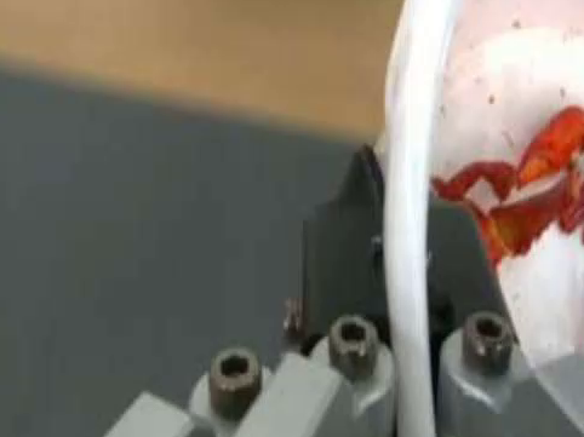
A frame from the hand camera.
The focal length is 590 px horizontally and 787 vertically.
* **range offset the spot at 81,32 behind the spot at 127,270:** 3.1 inches.
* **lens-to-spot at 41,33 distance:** 18.5 inches.
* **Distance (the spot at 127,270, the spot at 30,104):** 5.0 inches.
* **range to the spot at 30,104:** 17.2 inches.
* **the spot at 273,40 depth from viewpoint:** 20.3 inches.
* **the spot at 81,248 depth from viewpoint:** 15.7 inches.
